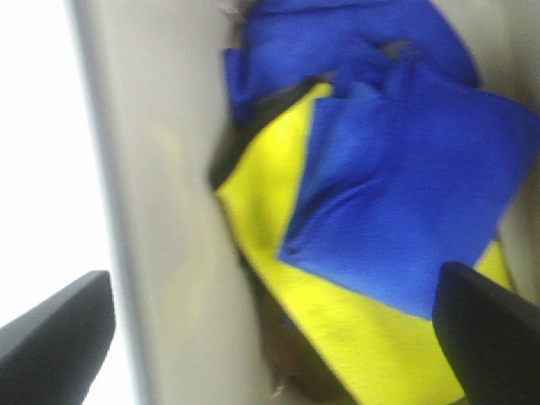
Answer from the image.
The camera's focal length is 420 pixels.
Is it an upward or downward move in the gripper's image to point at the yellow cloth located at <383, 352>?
down
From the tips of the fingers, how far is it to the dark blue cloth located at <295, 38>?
0.220 m
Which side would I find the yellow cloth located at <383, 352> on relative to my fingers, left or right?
right
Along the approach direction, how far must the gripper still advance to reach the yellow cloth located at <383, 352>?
0.086 m
